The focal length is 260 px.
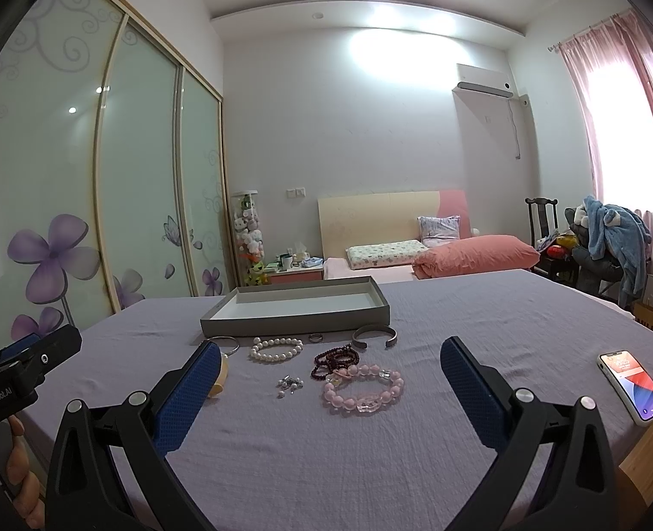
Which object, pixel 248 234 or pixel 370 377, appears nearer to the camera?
pixel 370 377

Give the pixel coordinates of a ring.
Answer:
(315, 338)

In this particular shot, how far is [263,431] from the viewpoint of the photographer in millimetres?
210

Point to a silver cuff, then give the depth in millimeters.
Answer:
[375,336], 386 millimeters

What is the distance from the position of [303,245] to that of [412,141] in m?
1.475

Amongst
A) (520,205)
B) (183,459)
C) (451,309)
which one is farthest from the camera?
(520,205)

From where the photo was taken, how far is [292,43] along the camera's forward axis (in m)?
2.094

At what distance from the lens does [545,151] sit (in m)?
2.031

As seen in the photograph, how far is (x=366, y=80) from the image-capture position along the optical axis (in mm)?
2185

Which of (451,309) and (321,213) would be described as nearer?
(451,309)

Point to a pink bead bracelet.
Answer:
[364, 389]

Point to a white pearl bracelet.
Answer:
(275, 349)

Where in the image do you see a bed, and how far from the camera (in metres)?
(439, 254), 1.339 metres

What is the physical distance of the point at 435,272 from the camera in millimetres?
1318

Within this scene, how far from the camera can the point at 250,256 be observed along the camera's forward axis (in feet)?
7.619

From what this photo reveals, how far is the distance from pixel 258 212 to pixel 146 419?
8.258 feet

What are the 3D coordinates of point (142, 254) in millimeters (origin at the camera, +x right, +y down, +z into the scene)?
(-986, -55, 1173)

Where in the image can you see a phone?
[635, 385]

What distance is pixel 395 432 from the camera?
19.5 centimetres

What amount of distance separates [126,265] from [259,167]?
166.4cm

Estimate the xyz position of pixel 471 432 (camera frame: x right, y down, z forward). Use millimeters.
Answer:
(125, 145, 171)

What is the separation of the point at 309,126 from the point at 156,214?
1.645m

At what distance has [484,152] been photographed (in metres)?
2.294
